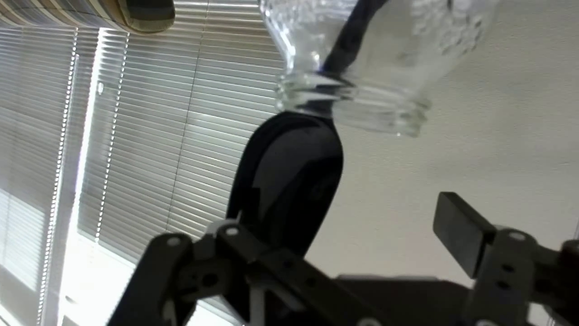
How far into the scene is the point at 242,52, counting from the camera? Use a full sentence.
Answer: In this image, the depth of the point at 242,52 is roughly 100.5 centimetres.
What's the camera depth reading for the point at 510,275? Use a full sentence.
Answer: Relative to the camera, the point at 510,275 sits at a depth of 8.9 centimetres.
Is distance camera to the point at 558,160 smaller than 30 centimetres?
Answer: No.
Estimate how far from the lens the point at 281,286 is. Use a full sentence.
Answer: The point at 281,286 has a depth from the camera of 8.6 centimetres.
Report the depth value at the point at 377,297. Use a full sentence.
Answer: Seen from the camera, the point at 377,297 lies at a depth of 8.9 centimetres.
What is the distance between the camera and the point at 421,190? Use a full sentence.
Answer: The camera depth at the point at 421,190 is 75.4 centimetres.
